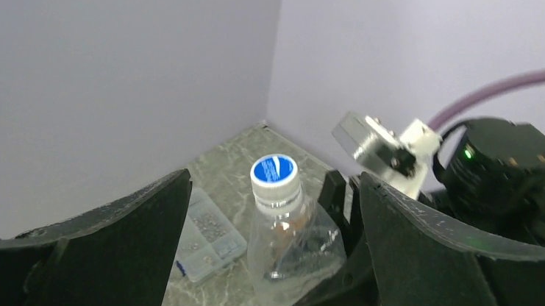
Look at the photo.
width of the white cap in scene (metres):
0.03
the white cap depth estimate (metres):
0.19
